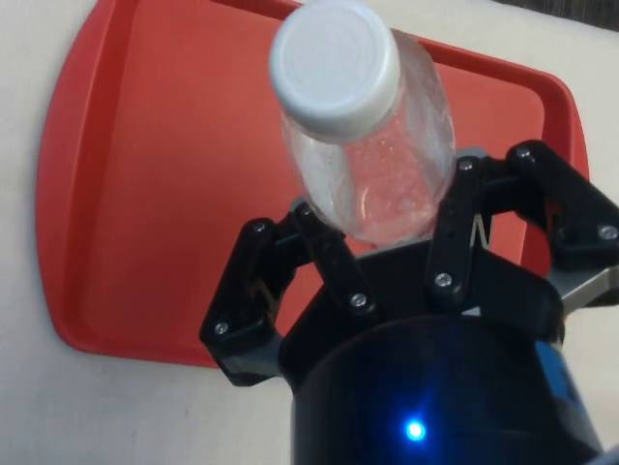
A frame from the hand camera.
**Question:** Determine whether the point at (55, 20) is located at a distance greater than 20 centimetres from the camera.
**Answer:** yes

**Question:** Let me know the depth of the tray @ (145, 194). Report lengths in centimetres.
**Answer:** 40.7 centimetres

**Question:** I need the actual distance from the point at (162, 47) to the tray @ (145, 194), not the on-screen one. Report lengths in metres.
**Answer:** 0.102 metres

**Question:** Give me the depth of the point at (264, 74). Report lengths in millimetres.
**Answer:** 426 millimetres

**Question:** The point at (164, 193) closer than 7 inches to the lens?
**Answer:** no

